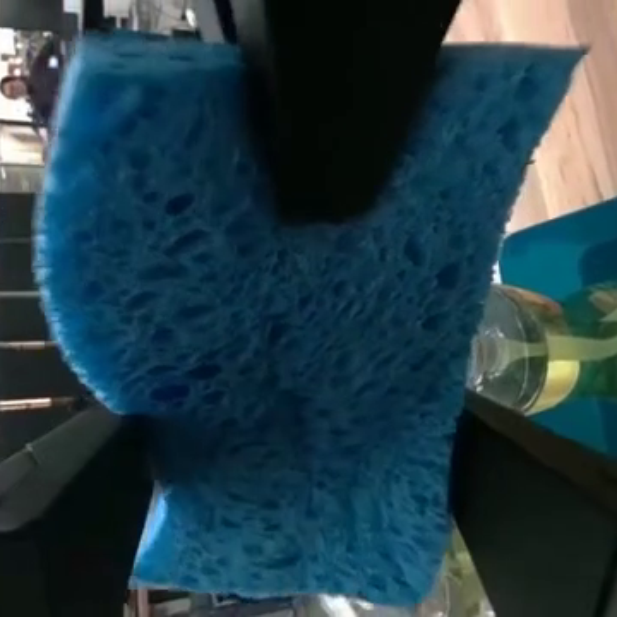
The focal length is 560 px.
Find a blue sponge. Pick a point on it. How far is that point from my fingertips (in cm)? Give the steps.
Where the fingertips would meet: pixel (305, 410), depth ≈ 11.0 cm
Blue sponge: pixel (263, 333), depth ≈ 8.1 cm
Forward = object depth - fingertip depth = 8.1 - 11.0 = -2.9 cm
Right of the fingertips ≈ -0.9 cm
Down from the fingertips ≈ -1.6 cm
Distance = √(forward² + right² + down²) = √((-2.9)² + (-0.9)² + (-1.6)²) = 3.4 cm
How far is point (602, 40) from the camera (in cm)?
39.9
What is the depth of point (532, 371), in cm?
22.6
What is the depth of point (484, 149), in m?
0.073
